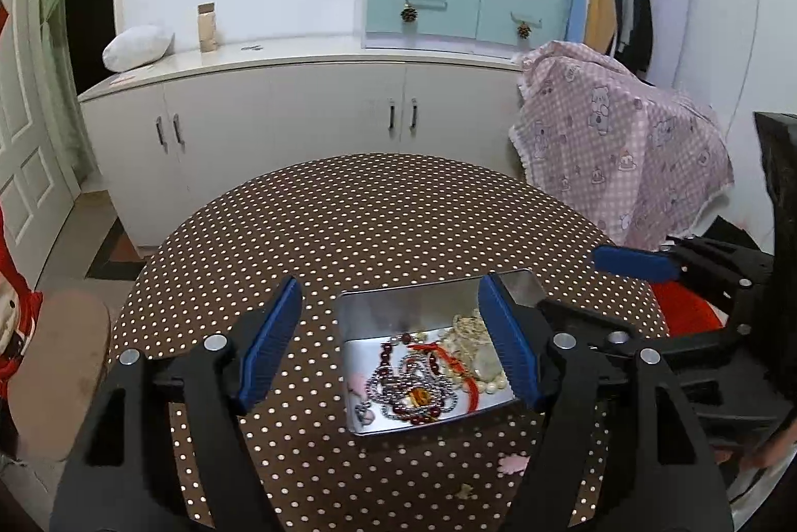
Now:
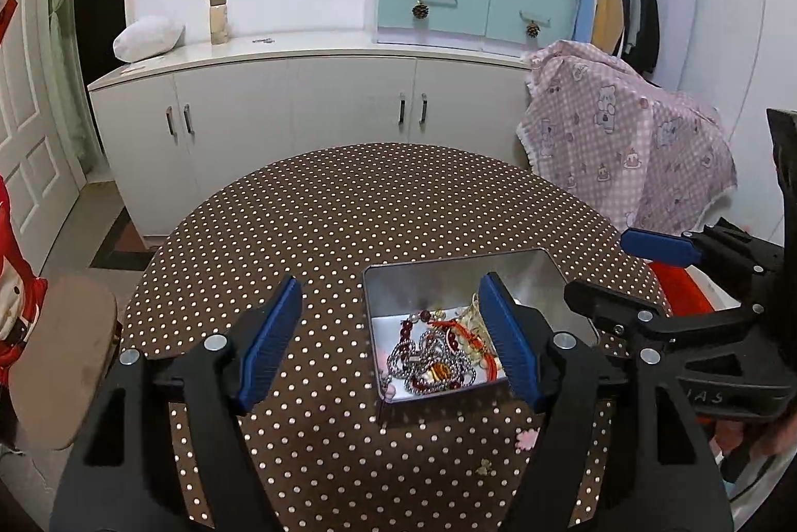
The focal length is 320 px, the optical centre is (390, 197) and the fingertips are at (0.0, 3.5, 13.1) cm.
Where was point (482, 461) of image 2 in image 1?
[462, 485]
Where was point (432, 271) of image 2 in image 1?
[411, 295]
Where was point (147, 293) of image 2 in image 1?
[140, 301]
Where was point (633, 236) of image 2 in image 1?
[609, 253]
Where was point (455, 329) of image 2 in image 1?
[436, 352]
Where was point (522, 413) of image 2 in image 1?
[506, 436]
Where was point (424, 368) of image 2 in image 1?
[403, 393]
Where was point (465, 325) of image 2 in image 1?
[447, 347]
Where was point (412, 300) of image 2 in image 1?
[392, 323]
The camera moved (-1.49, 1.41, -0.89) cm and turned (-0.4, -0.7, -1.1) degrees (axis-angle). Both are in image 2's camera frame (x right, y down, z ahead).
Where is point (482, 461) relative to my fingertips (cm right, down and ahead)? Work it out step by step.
Match in image 1: (462, 485)
Lens distortion: too large to triangulate
Estimated depth ~ 14.8 cm
Right of the camera ~ 6.0 cm
Down from the camera ~ 17.2 cm
From the fingertips = (right, down, depth) - fingertips = (6.0, 17.2, 14.8) - (0.0, 3.5, 13.1) = (6.0, 13.7, 1.7) cm
Would closing now pinch that exact spot? no
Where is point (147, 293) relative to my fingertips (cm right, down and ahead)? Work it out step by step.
Match in image 1: (140, 301)
Lens distortion: too large to triangulate
Estimated depth ~ 22.7 cm
Right of the camera ~ -22.9 cm
Down from the camera ~ 9.1 cm
From the fingertips = (right, down, depth) - fingertips = (-22.9, 9.1, 22.7) - (0.0, 3.5, 13.1) = (-22.9, 5.6, 9.6) cm
Would closing now pinch that exact spot? no
